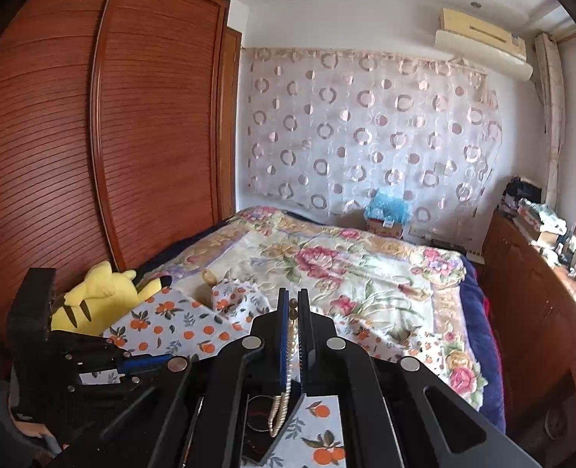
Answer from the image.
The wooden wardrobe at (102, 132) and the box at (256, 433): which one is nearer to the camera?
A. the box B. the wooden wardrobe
A

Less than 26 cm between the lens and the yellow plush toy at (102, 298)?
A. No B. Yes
A

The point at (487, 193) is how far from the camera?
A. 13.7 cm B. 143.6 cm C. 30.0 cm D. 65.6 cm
B

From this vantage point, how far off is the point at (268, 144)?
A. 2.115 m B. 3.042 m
A

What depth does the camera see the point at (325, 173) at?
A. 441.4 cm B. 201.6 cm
B

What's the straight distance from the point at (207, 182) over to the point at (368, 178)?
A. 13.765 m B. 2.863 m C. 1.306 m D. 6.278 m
C

